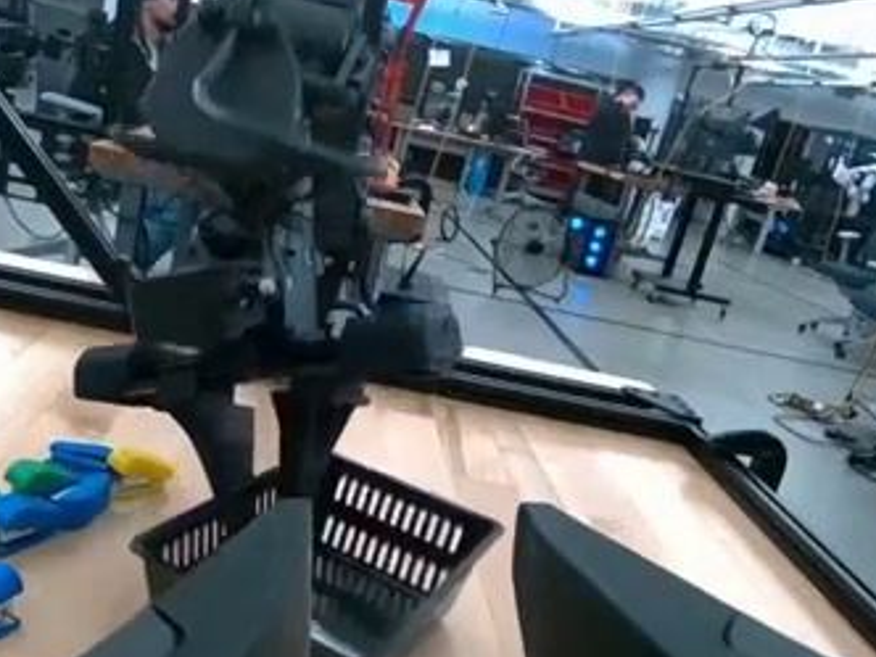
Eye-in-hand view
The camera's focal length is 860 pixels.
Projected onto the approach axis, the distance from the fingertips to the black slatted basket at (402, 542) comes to 30 cm.
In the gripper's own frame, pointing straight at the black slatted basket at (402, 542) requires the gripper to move down.
